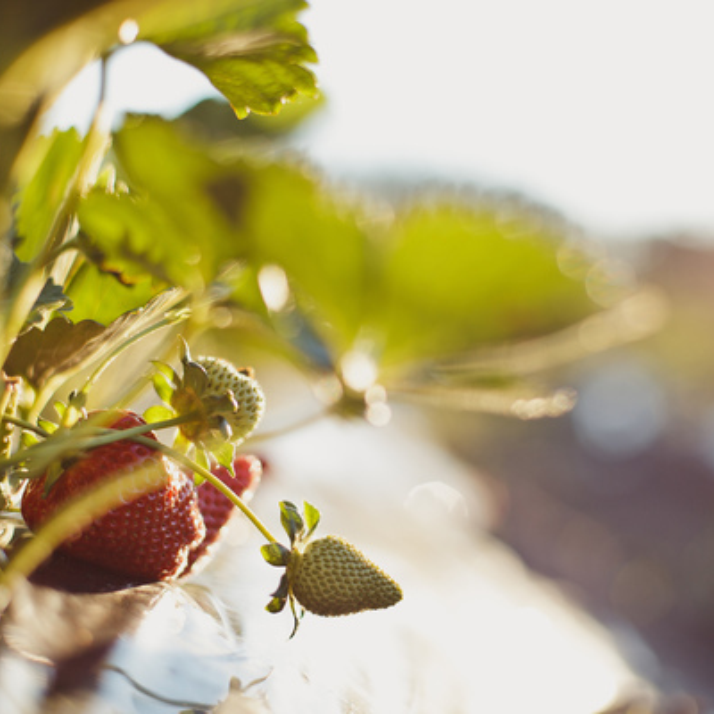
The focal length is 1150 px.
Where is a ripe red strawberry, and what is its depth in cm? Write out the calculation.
Location: (129, 523)
Opposite edges: (34, 479), (197, 545)
Apparent span = sqrt((197 - 34)^2 + (545 - 479)^2) = 176 px
Actual span ≈ 4.1 cm
Depth = focal length * actual span / apparent span = 1150 * 4.1 / 176 = 26.8 cm
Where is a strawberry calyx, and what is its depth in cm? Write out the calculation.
Location: (207, 404)
Opposite edges: (154, 363), (247, 436)
Apparent span = sqrt((247 - 154)^2 + (436 - 363)^2) = 118 px
Actual span ≈ 2.6 cm
Depth = focal length * actual span / apparent span = 1150 * 2.6 / 118 = 25.3 cm
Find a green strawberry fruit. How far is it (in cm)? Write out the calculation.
Location: (338, 579)
Opposite edges: (290, 564), (400, 597)
Apparent span = sqrt((400 - 290)^2 + (597 - 564)^2) = 115 px
Actual span ≈ 2.5 cm
Depth = focal length * actual span / apparent span = 1150 * 2.5 / 115 = 25.0 cm
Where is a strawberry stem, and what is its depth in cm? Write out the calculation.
Location: (211, 481)
Opposite edges: (132, 438), (277, 539)
Apparent span = sqrt((277 - 132)^2 + (539 - 438)^2) = 177 px
Actual span ≈ 3.7 cm
Depth = focal length * actual span / apparent span = 1150 * 3.7 / 177 = 24.0 cm
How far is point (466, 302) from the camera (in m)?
0.17
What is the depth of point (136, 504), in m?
0.26
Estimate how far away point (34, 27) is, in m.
0.18
